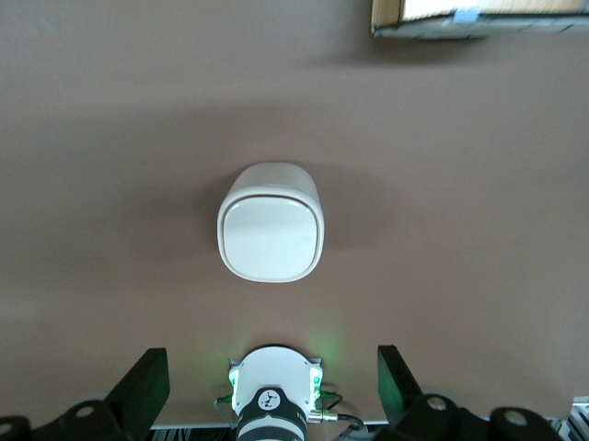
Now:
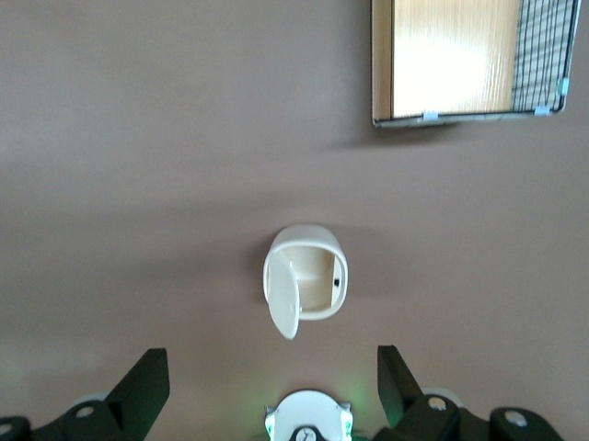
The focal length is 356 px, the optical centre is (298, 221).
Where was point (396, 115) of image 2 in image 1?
[407, 16]
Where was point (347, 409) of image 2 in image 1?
[317, 364]
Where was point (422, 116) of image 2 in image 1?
[453, 14]
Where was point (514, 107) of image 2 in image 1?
[586, 6]
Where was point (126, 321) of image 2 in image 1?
[63, 267]
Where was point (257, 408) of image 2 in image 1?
[220, 359]
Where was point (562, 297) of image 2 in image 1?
[566, 259]
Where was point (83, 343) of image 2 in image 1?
[15, 289]
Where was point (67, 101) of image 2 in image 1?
out of view
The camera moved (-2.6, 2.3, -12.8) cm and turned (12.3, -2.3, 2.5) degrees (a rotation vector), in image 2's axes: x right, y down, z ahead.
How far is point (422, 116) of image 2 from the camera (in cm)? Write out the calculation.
Same point in image 1: (453, 14)
Lens distortion: small
Without the rotation = (453, 14) rotated by (-12.3, 2.3, -2.5) degrees = (448, 98)
Disparity in x = 448 − 422 = 26 px
Pixels from centre = 448 − 298 = 150 px
Depth = (focal length × move right − pixels from centre × move ahead) ÷ disparity = (356 × (-2.6) − 150 × (-12.8)) ÷ 26 = (-925.6 − (-1920)) ÷ 26 = 994.4 ÷ 26 = 38.2 cm
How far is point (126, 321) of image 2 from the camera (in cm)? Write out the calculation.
Same point in image 1: (63, 267)
Lens distortion: small
Without the rotation = (63, 267) rotated by (-12.3, 2.3, -2.5) degrees = (75, 356)
Disparity in x = 75 − 126 = -51 px
Pixels from centre = 75 − 298 = -223 px
Depth = (focal length × move right − pixels from centre × move ahead) ÷ disparity = (356 × (-2.6) − (-223) × (-12.8)) ÷ (-51) = (-925.6 − 2854.4) ÷ (-51) = -3780 ÷ (-51) = 74.1 cm
